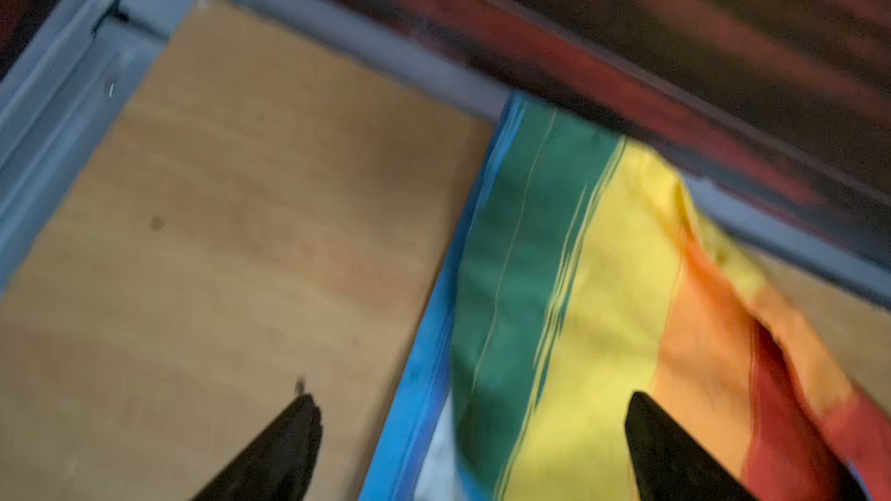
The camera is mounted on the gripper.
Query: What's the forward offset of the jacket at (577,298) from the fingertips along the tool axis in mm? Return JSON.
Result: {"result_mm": 73}
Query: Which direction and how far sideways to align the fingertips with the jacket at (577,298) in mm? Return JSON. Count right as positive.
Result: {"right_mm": 59}
